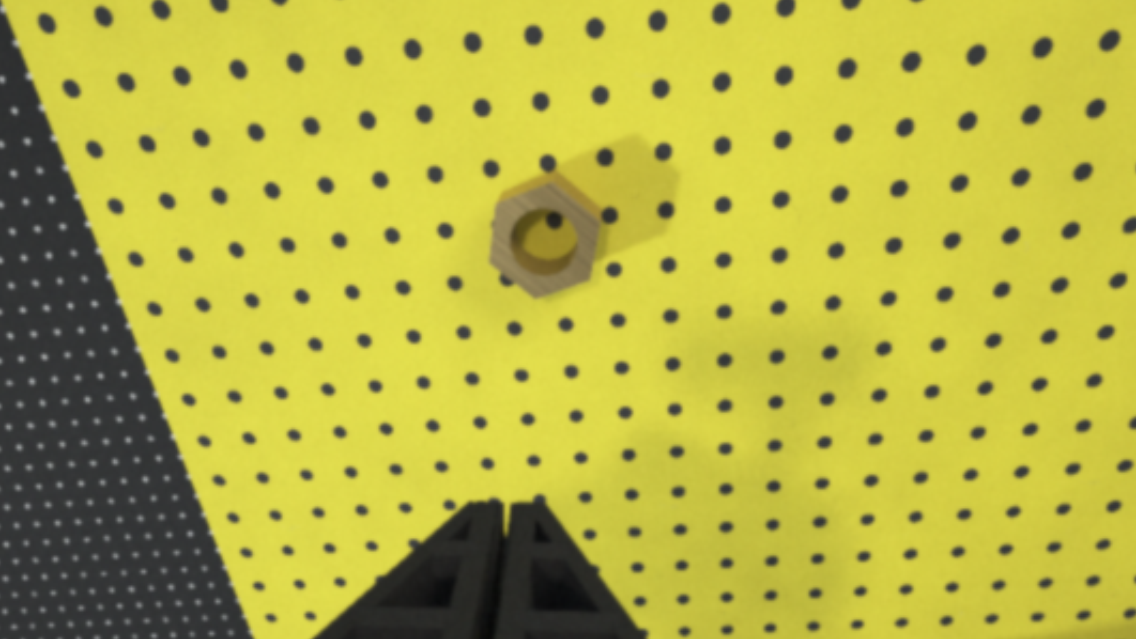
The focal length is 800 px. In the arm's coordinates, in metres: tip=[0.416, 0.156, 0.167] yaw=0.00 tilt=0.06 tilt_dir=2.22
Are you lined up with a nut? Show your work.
Nut: at (535, 268)
Spot straight below the gripper: (568, 218)
Error right in the picture ≈ -0.011 m
Error up in the picture ≈ -0.016 m
Picture right, in the arm's axes = (cos(yaw), sin(yaw)) = (cos(0.00), sin(0.00)) = (1.000, 0.000)
Picture up, in the arm's axes = (-sin(yaw), cos(yaw)) = (0.000, 1.000)
Move = error right · picture right + error up · picture up = -0.011 · (1.000, 0.000) + (-0.016) · (0.000, 1.000) = (-0.011, -0.016) m
New position = tip + move = (0.416, 0.156) + (-0.011, -0.016) = (0.405, 0.140) m
Length of the move = √((-0.011)² + (-0.016)²) = 0.019 m
Lined up (within 0.02 m)? 0.019 < 0.02, so yes
